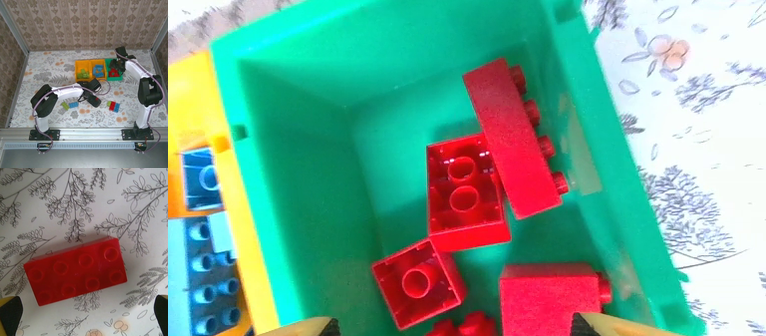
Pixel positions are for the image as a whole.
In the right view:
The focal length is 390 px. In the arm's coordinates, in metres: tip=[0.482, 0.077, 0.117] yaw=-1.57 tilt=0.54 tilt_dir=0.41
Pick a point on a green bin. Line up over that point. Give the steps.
Green bin: pixel (289, 195)
Going straight down, the gripper lands at: (496, 275)
Error right in the image: about -0.068 m
Error up in the image: about 0.036 m
Image right, in the arm's axes = (cos(yaw), sin(yaw)) = (cos(-1.57), sin(-1.57)) = (0.001, -1.000)
Image up, in the arm's axes = (-sin(yaw), cos(yaw)) = (1.000, 0.001)
Move = error right * image right + error up * image up = -0.068 * (0.001, -1.000) + 0.036 * (1.000, 0.001) = (0.036, 0.068) m
Goal = tip + move = (0.482, 0.077) + (0.036, 0.068) = (0.518, 0.145) m
Distance to move = sqrt(0.036^2 + 0.068^2) = 0.077 m
Already lined up (within 0.02 m)? 0.077 >= 0.02, so no
